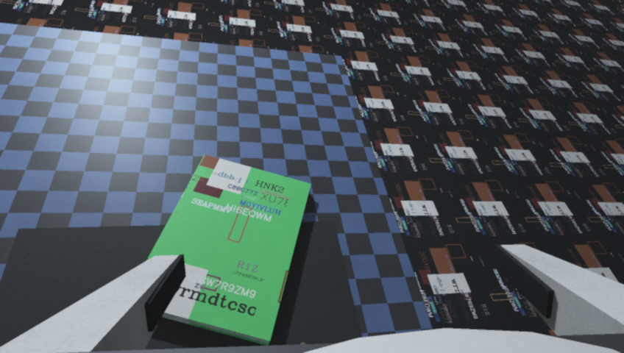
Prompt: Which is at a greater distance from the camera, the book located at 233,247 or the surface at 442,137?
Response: the surface at 442,137

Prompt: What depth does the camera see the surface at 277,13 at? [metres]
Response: 2.209 metres

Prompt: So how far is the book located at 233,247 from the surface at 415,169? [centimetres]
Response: 125.4 centimetres

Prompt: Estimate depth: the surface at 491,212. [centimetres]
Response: 152.4 centimetres

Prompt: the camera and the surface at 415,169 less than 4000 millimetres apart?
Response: yes

